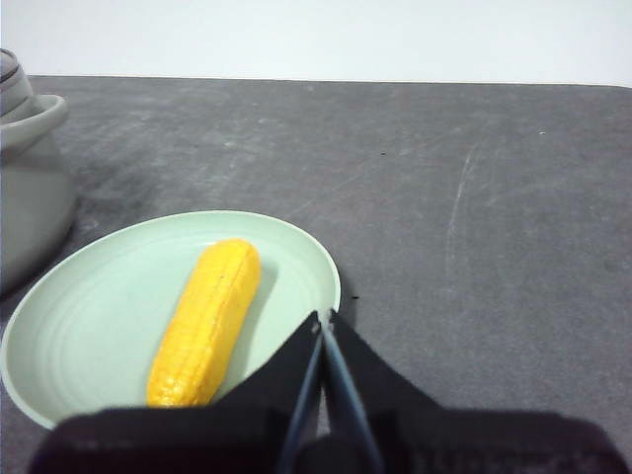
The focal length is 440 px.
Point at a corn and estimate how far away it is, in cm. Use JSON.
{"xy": [190, 365], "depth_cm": 22.2}
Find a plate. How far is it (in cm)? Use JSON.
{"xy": [82, 338], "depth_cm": 28.2}
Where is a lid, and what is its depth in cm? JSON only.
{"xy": [10, 64], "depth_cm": 31.2}
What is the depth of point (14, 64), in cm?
31.2
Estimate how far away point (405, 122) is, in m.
0.586
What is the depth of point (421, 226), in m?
0.382
